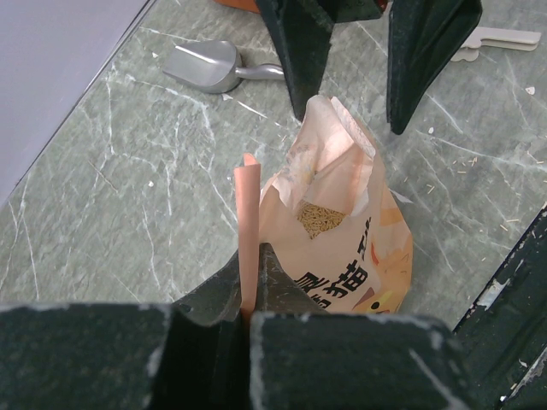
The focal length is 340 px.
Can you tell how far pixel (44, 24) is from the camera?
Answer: About 0.562 m from the camera.
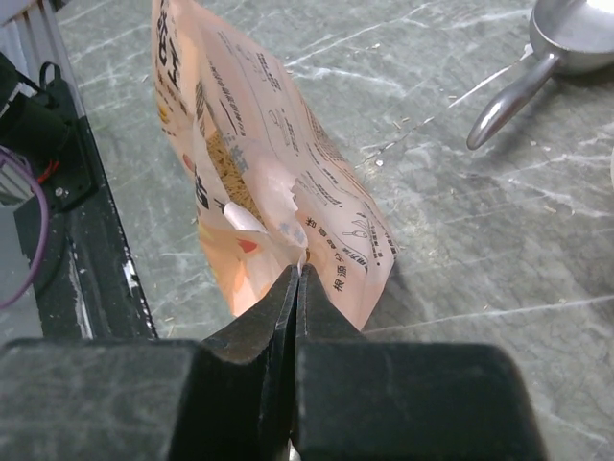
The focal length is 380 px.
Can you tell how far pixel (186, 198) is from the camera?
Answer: About 0.385 m from the camera.
